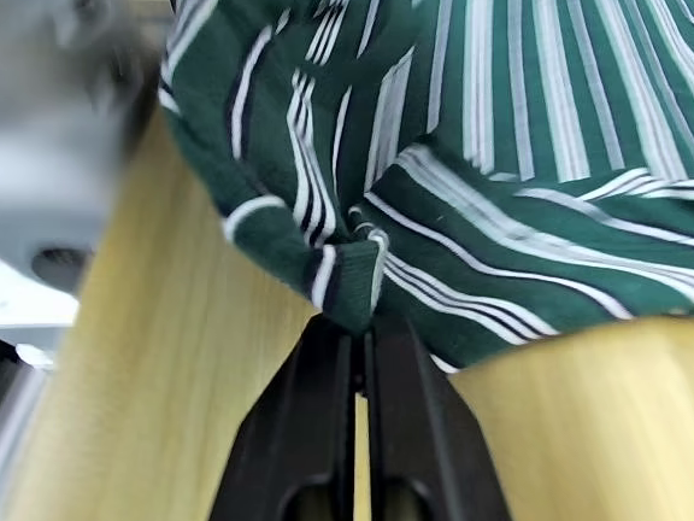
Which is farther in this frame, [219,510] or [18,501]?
[18,501]

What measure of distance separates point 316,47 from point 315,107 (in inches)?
1.55

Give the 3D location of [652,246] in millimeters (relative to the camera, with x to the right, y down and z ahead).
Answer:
(115, -5, 135)

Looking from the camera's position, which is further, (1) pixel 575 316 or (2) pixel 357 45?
(2) pixel 357 45

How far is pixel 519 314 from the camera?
11.7 cm

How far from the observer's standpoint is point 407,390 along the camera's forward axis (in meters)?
0.062

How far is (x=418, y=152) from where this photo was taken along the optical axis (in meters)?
0.157

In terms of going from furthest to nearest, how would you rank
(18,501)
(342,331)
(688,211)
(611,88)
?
(611,88)
(688,211)
(18,501)
(342,331)

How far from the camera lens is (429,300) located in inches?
4.88

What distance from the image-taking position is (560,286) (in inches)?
4.87

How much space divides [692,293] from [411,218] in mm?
99

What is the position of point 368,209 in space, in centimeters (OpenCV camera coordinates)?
(0.8, -2.0, 14.3)

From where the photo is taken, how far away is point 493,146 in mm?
160

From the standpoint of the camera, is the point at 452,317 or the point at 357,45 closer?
the point at 452,317

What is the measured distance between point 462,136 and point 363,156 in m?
0.045

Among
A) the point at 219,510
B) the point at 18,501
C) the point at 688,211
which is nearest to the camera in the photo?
the point at 219,510

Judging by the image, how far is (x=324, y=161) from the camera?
14.1cm

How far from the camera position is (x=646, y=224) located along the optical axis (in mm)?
139

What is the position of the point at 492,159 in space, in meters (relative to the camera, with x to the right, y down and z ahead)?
(0.062, -0.043, 0.156)

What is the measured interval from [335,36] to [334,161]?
76 mm

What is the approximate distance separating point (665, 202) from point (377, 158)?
0.116 m

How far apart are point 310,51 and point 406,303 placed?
0.412 ft

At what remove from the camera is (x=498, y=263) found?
0.434ft
